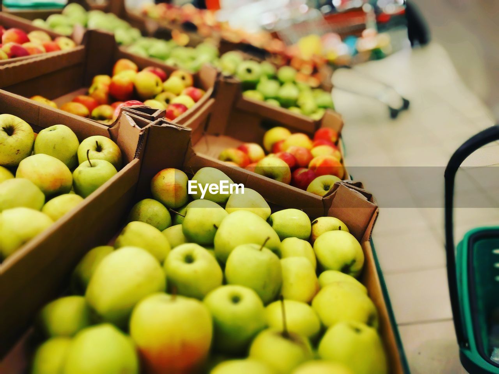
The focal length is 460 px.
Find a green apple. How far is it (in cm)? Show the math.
Pixel: (124, 283)
Edge pixels: (94, 313), (151, 254)
Apparent span = √((151 − 94)² + (313 − 254)²) = 82 px
Real span ≈ 7.8 cm
Depth = focal length × real span ÷ apparent span = 460 × 7.8 ÷ 82 = 43.8 cm
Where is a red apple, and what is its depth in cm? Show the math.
Pixel: (327, 166)
Edge pixels: (310, 162), (343, 170)
Apparent span = √((343 − 310)² + (170 − 162)²) = 34 px
Real span ≈ 5.6 cm
Depth = focal length × real span ÷ apparent span = 460 × 5.6 ÷ 34 = 75.8 cm
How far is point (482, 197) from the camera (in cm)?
108.6
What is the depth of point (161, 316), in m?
0.413
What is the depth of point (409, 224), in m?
1.007
